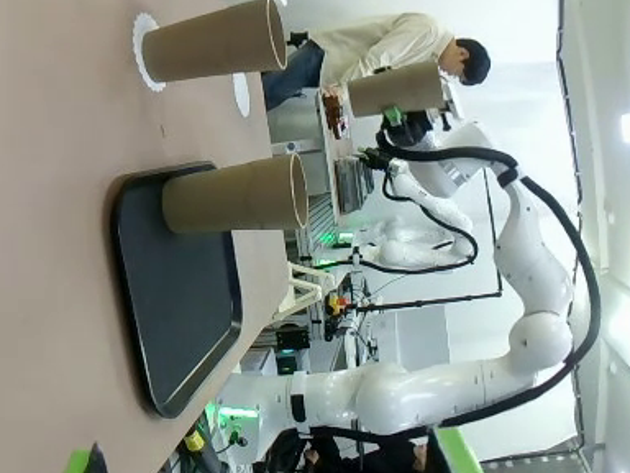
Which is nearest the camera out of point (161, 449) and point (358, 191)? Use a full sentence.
Between point (161, 449) and point (358, 191), the one closer to the camera is point (161, 449).
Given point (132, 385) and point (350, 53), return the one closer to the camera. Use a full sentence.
Of point (132, 385) and point (350, 53), nearest the camera position is point (132, 385).
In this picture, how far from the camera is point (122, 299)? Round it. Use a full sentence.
In camera coordinates, point (122, 299) has a depth of 0.56 m.
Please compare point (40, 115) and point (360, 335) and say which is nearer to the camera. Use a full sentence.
Of point (40, 115) and point (360, 335), the lower depth value goes to point (40, 115).
